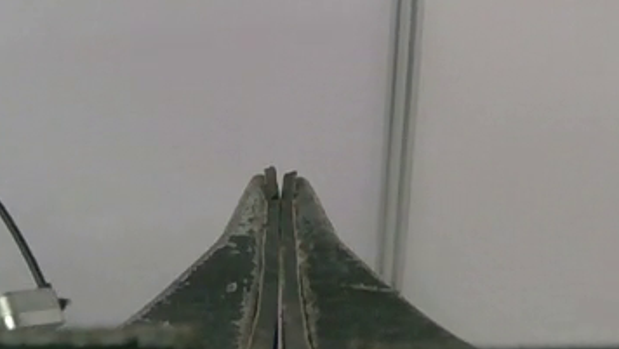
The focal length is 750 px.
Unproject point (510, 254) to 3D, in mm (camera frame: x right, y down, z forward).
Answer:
(243, 95, 930)

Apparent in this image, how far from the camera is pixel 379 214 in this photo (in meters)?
1.098

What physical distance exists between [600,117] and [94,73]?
1.785ft

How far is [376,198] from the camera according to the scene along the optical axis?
1087mm

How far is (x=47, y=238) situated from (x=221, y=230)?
0.715ft

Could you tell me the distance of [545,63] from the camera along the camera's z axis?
0.832 metres

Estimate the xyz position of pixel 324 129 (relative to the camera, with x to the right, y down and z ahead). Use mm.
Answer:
(19, -61, 1001)

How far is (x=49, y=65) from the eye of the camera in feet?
2.592

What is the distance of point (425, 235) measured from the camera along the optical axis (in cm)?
105.9

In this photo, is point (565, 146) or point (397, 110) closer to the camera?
point (565, 146)

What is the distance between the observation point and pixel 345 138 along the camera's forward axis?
3.357ft

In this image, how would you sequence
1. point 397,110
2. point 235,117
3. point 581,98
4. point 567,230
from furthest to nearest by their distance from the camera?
point 397,110 > point 235,117 > point 567,230 > point 581,98

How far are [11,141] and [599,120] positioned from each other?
62.2 cm

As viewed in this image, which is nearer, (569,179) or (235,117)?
(569,179)

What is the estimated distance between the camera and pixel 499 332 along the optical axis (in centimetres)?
97.1

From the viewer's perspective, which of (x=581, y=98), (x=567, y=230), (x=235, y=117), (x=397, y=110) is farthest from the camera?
(x=397, y=110)

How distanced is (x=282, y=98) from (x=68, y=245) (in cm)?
31.4

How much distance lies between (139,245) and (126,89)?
0.197 meters

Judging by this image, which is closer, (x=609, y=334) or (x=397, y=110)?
(x=609, y=334)

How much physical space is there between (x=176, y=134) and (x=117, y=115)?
0.078 metres

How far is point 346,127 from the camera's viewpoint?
1.020m

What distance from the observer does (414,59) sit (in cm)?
100.9

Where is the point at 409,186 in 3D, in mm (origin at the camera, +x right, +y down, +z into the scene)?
(140, 15, 1068)
